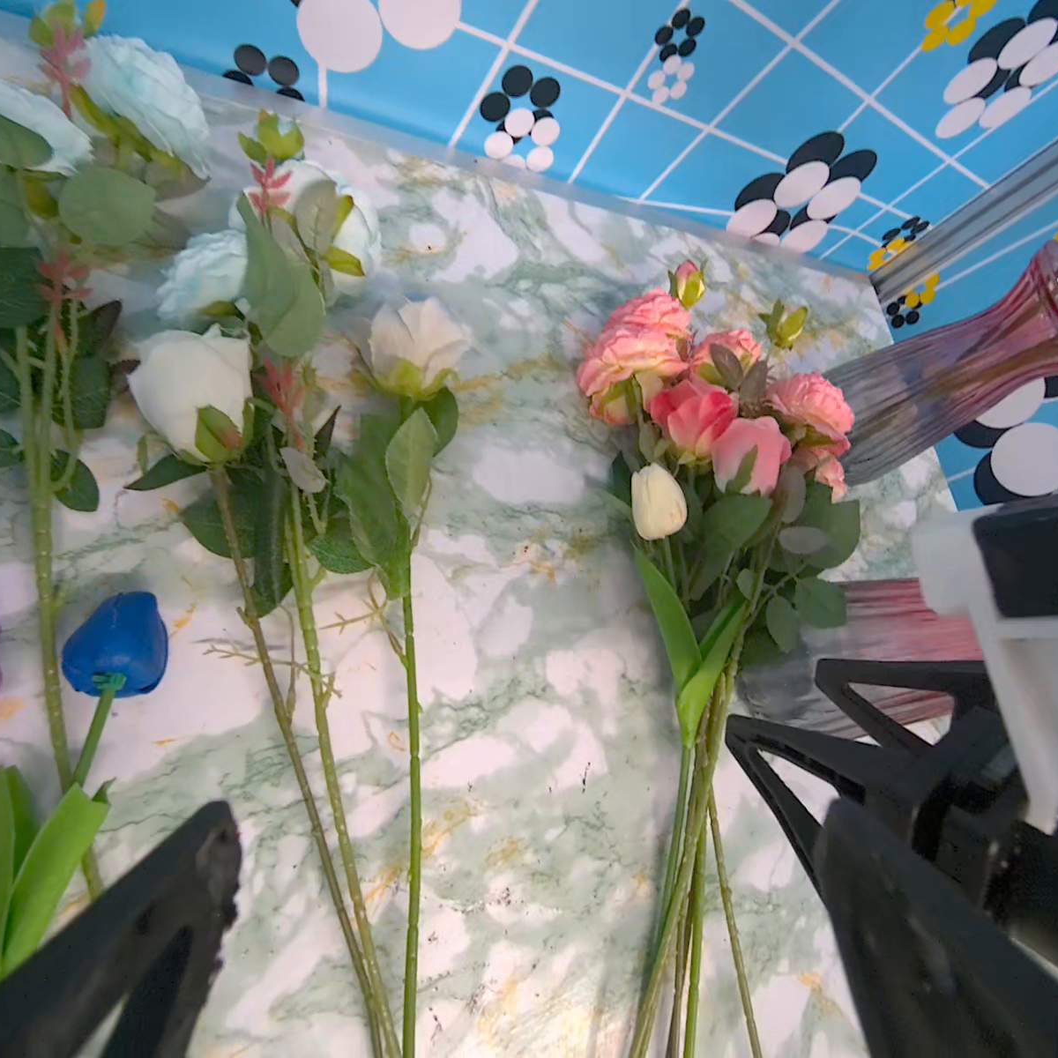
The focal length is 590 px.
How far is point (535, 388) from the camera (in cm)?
44.0
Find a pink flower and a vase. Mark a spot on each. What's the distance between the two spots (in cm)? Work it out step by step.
Pink flower: pixel (756, 435), depth: about 39.8 cm
Vase: pixel (926, 383), depth: about 47.4 cm
Offset in the image plane: about 17.2 cm
Depth offset = 47.4 - 39.8 = 7.6 cm
Total distance = sqrt(offset in the image plane^2 + depth offset^2) = sqrt(17.2^2 + 7.6^2) = 18.8 cm
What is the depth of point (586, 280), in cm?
50.5
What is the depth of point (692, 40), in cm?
46.7
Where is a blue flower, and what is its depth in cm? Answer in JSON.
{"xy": [121, 644], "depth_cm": 24.6}
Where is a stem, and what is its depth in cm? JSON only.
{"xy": [738, 957], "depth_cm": 36.2}
